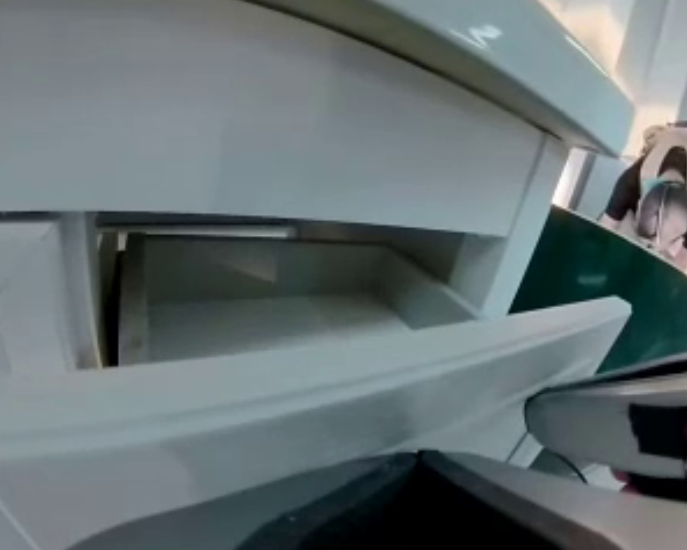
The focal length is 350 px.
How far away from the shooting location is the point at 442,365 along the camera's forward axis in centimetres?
10.7

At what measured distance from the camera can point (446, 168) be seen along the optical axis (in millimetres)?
206

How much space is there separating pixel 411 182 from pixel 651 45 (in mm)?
2192

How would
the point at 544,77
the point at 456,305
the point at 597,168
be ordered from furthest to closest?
1. the point at 597,168
2. the point at 456,305
3. the point at 544,77

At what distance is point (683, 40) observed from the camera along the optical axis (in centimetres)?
112.5

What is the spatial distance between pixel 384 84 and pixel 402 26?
3.7cm

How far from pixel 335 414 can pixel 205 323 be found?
0.200 meters

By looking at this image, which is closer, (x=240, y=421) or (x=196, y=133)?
(x=240, y=421)

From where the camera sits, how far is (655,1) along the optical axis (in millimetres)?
1090

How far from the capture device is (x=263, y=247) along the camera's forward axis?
30.7 centimetres

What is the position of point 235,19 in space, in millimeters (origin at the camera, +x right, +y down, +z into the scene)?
(-47, -101, 124)

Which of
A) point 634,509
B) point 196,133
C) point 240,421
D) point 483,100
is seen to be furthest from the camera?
point 483,100

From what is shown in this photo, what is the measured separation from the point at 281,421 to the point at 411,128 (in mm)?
161

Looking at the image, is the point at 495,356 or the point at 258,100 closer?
the point at 495,356

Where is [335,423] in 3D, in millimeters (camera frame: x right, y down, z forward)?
(-3, 43, 97)

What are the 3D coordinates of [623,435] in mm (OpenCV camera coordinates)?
(105, 62, 99)

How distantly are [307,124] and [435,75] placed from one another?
0.079m

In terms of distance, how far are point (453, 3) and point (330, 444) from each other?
6.88 inches

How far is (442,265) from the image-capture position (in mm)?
320

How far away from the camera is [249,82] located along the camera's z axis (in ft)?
0.454

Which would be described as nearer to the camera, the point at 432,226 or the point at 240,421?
the point at 240,421

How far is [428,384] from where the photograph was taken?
0.347 ft

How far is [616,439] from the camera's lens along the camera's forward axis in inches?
3.98
